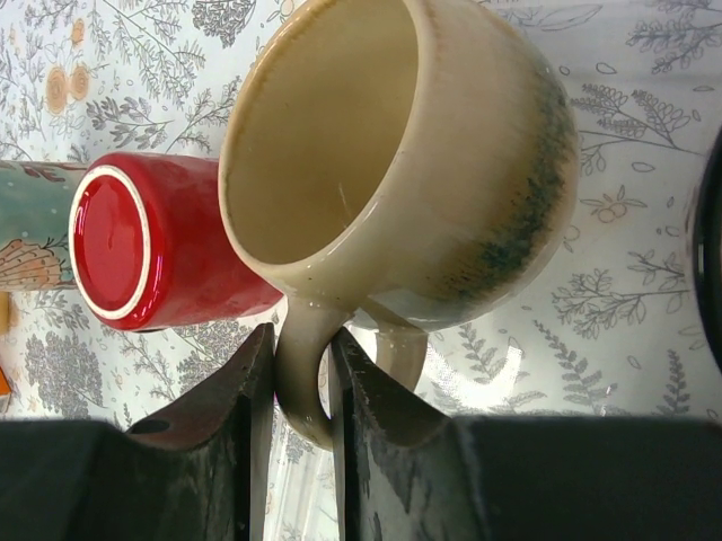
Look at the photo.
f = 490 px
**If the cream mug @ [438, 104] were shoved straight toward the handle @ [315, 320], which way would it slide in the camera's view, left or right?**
Left

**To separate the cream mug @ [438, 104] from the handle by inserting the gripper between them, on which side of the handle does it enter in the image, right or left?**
Right

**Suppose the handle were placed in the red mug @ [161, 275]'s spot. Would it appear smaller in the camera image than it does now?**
Yes

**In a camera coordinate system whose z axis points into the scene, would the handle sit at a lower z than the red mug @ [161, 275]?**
Yes

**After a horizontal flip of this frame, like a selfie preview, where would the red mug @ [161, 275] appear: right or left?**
Right

